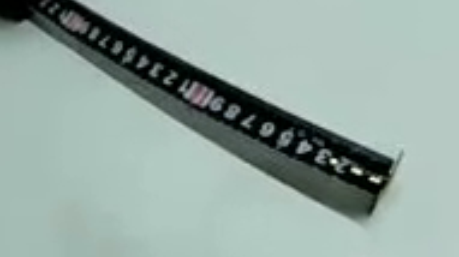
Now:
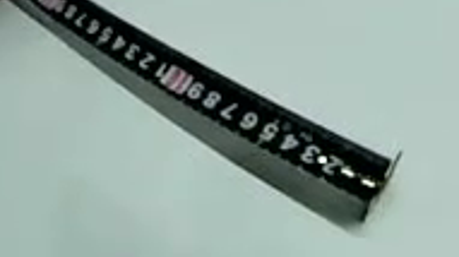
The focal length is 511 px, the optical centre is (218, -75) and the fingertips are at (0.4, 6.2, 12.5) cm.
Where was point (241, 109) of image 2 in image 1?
[259, 119]
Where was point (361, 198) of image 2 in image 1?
[370, 192]
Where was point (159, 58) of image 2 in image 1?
[182, 75]
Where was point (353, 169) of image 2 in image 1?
[361, 168]
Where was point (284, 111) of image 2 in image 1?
[298, 120]
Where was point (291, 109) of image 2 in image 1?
[304, 118]
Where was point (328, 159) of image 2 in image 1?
[338, 160]
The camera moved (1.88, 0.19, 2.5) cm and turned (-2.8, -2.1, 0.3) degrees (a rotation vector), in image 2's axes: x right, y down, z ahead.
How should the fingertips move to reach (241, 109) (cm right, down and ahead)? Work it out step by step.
In image 1: (259, 119)
Lens distortion: large, but it has little effect on this depth
Without the rotation = (259, 119) rotated by (2.8, 2.1, -0.3) degrees = (278, 91)
Disparity in x = 278 - 241 = 37 px
Pixels from centre = 278 - 218 = 60 px
Depth = (focal length * move right - pixels from centre * move ahead) / disparity = (511 * 1.88 - 60 * 2.5) / 37 = (960.68 - 150) / 37 = 810.68 / 37 = 21.9 cm
Right of the camera ~ 1.0 cm
Down from the camera ~ 8.2 cm
From the fingertips = (right, down, depth) - fingertips = (1.0, 8.2, 21.9) - (0.4, 6.2, 12.5) = (0.6, 2.0, 9.4) cm
Between the fingers? no
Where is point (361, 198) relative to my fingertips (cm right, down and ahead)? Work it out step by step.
In image 1: (370, 192)
Lens distortion: too large to triangulate
Depth by eye ~ 17.0 cm
Right of the camera ~ 5.5 cm
Down from the camera ~ 10.4 cm
From the fingertips = (right, down, depth) - fingertips = (5.5, 10.4, 17.0) - (0.4, 6.2, 12.5) = (5.1, 4.2, 4.5) cm
Between the fingers? no
